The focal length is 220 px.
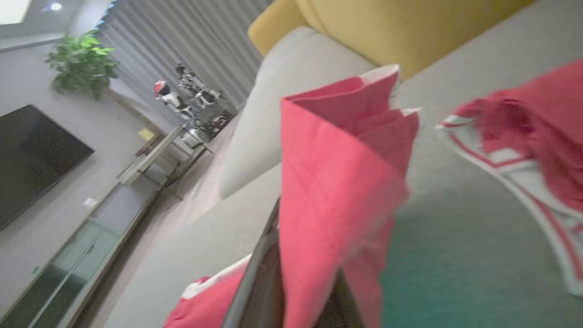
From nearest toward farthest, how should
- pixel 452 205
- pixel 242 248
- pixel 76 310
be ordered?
1. pixel 452 205
2. pixel 242 248
3. pixel 76 310

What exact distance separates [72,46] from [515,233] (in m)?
4.040

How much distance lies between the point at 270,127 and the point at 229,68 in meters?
3.339

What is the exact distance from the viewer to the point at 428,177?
7.06 inches

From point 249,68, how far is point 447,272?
382.8cm

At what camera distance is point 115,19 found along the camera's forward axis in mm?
2910

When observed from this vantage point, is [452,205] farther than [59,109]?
No

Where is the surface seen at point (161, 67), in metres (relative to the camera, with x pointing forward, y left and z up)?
(3.308, 1.943, 1.723)

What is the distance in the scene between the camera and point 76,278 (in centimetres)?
165.2

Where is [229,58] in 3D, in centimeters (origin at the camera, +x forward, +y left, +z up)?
(334.3, 92.9, 184.9)

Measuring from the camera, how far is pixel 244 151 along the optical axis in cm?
64.1

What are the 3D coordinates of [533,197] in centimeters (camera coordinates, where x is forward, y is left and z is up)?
(12.4, -14.0, -0.9)

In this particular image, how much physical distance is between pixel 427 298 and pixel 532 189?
0.289ft

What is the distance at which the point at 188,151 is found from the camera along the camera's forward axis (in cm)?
343.4

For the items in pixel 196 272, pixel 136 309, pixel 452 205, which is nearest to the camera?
pixel 452 205

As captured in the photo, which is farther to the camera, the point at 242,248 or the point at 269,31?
the point at 269,31

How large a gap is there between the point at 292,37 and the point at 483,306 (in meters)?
2.270

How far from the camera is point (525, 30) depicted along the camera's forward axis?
0.768 ft

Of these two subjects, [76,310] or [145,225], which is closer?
[76,310]

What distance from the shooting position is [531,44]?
210mm

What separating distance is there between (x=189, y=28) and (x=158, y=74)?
829 mm

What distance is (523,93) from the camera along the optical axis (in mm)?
119

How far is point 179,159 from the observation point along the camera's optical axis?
340.4 centimetres
